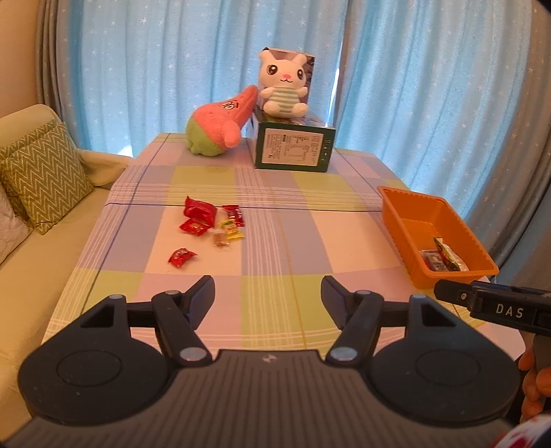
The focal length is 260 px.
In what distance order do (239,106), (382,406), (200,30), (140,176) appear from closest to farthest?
(382,406), (140,176), (239,106), (200,30)

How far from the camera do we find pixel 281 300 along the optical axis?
35.0 cm

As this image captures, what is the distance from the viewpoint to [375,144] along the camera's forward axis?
3.118ft

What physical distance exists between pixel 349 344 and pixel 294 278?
328 millimetres

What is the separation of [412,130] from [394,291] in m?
0.78

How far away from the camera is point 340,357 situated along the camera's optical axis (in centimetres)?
5.8

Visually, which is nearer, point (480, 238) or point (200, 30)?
point (200, 30)

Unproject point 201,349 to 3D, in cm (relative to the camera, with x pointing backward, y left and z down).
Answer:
(-6.1, 1.8, 3.5)

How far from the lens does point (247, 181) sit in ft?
1.97

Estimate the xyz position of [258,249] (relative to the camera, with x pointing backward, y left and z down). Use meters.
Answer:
(-0.427, 0.019, 0.052)

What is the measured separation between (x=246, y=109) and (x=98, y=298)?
601 millimetres

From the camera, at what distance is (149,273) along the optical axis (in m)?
0.35

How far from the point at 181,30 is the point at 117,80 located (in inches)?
16.88

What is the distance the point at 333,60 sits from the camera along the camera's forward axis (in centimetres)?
74.2

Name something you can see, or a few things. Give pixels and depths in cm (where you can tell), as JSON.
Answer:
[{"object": "green box", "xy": [294, 150], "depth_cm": 65.0}, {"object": "red bar", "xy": [235, 214], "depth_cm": 47.3}, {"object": "clear-wrapped sweet", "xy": [219, 238]}, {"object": "smaller red packet", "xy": [193, 227], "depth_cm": 42.3}, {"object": "pink-and-green plush", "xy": [220, 125], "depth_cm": 63.7}, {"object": "white plush rabbit", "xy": [282, 85], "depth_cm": 58.2}]

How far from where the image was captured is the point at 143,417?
0.04 metres

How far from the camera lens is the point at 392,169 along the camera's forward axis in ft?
3.25

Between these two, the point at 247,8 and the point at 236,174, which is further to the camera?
the point at 247,8
